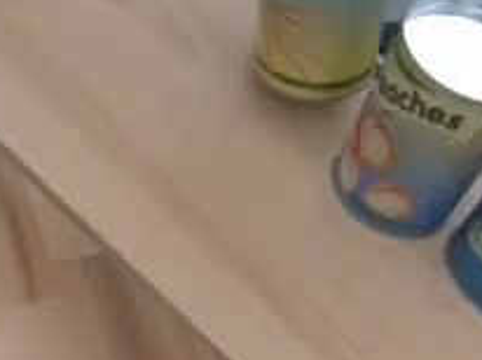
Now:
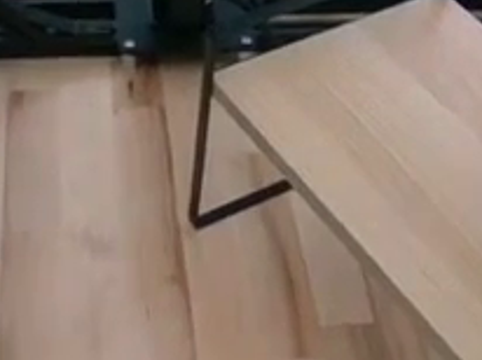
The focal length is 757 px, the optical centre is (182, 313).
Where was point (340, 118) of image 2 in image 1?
[13, 38]
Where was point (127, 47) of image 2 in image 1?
out of view
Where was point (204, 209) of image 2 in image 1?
out of view
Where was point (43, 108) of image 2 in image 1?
out of view
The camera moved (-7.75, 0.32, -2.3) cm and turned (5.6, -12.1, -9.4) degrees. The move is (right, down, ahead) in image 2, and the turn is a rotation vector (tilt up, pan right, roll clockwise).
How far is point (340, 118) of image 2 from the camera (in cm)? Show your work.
Same point in image 1: (13, 38)
Lens distortion: small
Without the rotation = (13, 38) rotated by (-5.6, 12.1, 9.4) degrees = (216, 113)
Disparity in x = 216 - 340 = -124 px
Pixels from centre = 216 - 182 = 34 px
Depth = (focal length × move right - pixels from centre × move ahead) / disparity = (757 × (-7.75) - 34 × (-2.3)) / (-124) = (-5866.75 - (-78.2)) / (-124) = -5788.55 / (-124) = 46.7 cm
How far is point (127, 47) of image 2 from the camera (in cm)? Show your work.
Same point in image 1: out of view, so can't triangulate
Depth ≈ 69.2 cm
